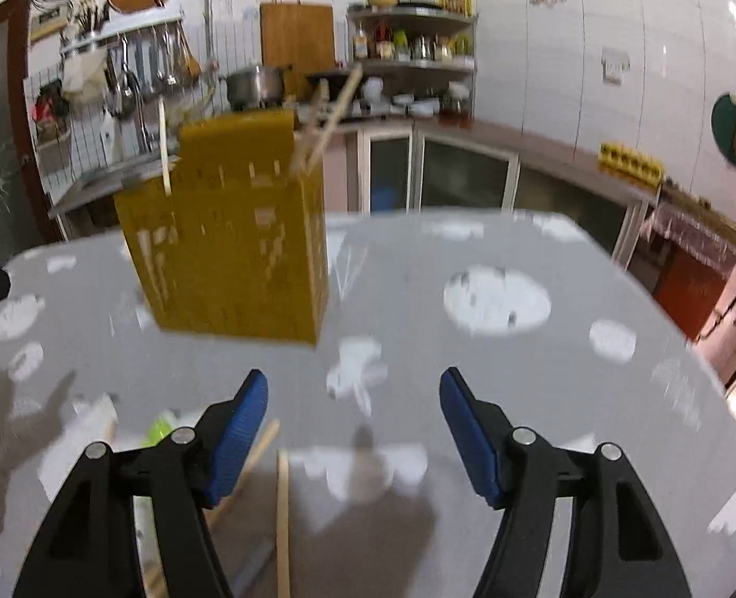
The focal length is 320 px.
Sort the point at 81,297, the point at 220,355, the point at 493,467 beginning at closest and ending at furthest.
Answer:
the point at 493,467 → the point at 220,355 → the point at 81,297

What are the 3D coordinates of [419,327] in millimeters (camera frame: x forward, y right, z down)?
(261, 42, 23)

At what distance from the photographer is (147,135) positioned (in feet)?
3.345

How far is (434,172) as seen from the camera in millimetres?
1419

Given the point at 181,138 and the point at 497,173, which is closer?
the point at 181,138

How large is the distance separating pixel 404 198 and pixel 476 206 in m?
0.384

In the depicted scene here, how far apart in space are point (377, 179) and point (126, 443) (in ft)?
4.630

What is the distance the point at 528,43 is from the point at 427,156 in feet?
2.970

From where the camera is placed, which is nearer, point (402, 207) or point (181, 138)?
point (181, 138)

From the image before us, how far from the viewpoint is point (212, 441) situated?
2.90 inches

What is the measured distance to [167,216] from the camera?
18.3 cm

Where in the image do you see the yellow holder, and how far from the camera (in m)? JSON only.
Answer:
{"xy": [236, 242], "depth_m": 0.195}

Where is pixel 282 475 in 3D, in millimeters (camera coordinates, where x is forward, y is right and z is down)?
(162, -48, 103)

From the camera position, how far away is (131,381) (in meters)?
0.202

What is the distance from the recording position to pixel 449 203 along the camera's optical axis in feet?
4.734

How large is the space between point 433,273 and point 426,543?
24.5 cm

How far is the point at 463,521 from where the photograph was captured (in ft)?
0.458

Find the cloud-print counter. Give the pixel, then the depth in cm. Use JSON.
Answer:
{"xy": [498, 362], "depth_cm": 23.0}

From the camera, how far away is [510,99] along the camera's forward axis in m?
1.400
